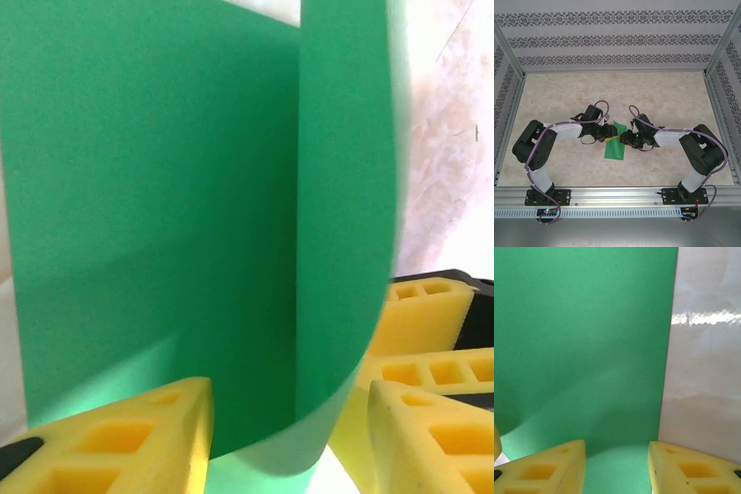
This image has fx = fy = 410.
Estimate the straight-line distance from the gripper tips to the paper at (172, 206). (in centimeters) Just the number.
5.4

